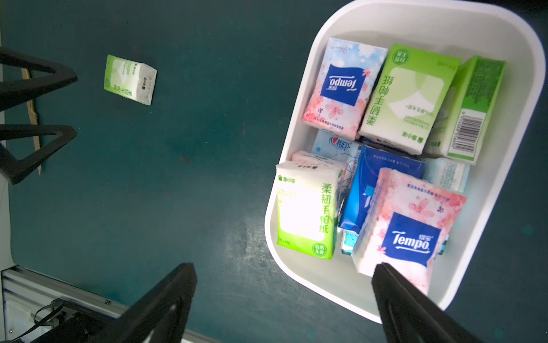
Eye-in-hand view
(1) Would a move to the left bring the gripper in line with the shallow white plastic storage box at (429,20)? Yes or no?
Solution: no
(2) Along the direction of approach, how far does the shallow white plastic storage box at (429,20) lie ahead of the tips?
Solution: About 132 mm.
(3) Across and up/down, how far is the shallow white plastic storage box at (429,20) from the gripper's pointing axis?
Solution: Right 121 mm, up 119 mm.
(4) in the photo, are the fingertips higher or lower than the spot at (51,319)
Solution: Higher.
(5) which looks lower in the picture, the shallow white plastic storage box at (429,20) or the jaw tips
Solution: The jaw tips.
